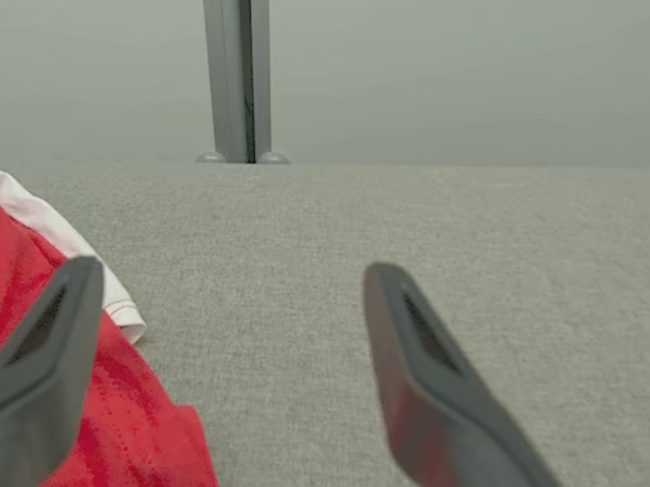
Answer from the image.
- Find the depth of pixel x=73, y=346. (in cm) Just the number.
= 8.4
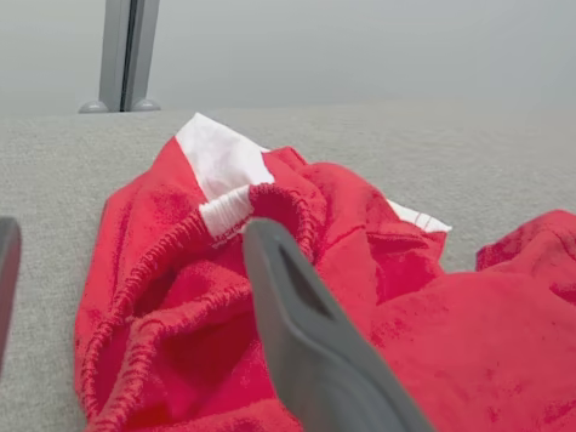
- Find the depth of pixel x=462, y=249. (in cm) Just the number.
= 34.8
